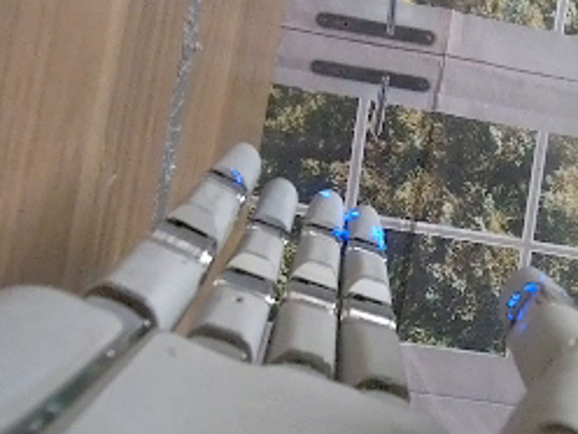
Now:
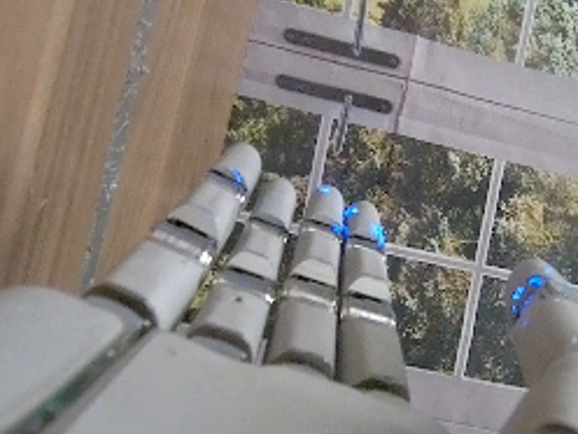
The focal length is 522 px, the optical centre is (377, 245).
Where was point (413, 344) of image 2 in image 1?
[463, 325]
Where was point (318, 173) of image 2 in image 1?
[358, 158]
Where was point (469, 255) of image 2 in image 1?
[516, 232]
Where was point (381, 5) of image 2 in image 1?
out of view
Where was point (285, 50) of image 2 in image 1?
[318, 34]
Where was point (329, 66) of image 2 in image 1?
[364, 47]
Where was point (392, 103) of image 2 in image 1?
[430, 81]
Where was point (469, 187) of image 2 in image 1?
[513, 162]
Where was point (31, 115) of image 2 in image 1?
[100, 84]
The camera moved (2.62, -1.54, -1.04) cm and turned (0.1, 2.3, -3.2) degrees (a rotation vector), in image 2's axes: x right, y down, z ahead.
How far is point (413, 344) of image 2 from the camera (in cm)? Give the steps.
Match in image 1: (463, 325)
Lens distortion: small, but non-square pixels can throw off triangulation
Depth ≈ 58.0 cm
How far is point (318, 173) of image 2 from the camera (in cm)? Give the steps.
Match in image 1: (358, 158)
Lens distortion: small, but non-square pixels can throw off triangulation
Depth ≈ 56.2 cm
